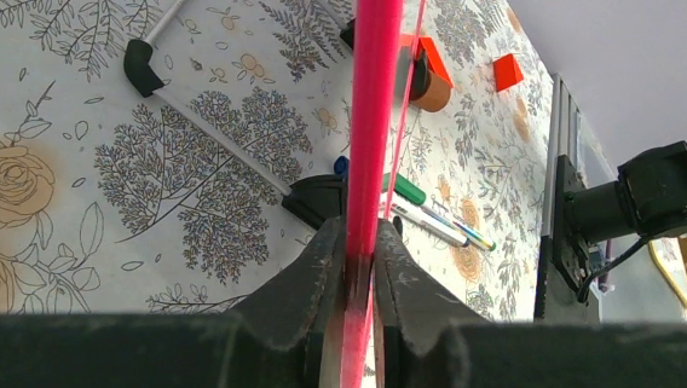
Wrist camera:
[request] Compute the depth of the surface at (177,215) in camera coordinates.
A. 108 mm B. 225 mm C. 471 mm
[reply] B
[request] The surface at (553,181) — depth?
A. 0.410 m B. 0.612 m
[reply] B
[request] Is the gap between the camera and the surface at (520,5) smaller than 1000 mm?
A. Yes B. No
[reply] A
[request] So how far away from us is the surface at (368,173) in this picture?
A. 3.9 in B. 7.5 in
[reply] A
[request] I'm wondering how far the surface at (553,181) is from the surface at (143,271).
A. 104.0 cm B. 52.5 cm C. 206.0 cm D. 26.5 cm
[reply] B
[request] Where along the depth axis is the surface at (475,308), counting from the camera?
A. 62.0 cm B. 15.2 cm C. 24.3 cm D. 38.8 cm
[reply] D
